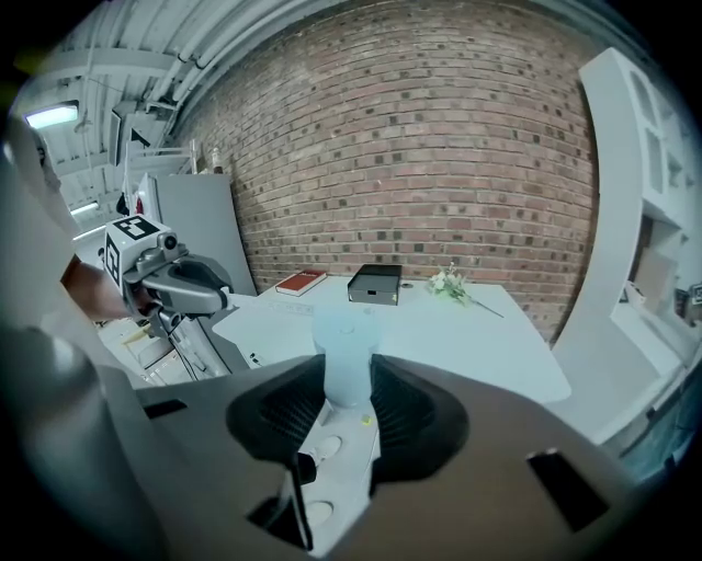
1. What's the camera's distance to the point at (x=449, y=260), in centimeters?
roughly 71.6 cm
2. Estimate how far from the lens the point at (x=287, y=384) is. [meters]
roughly 0.068 m
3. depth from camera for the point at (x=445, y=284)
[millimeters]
roughly 601 mm
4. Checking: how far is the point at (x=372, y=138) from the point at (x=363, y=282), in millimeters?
roughly 652 mm
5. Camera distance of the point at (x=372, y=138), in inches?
roughly 24.0 in
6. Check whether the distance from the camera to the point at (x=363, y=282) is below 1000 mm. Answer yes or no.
yes
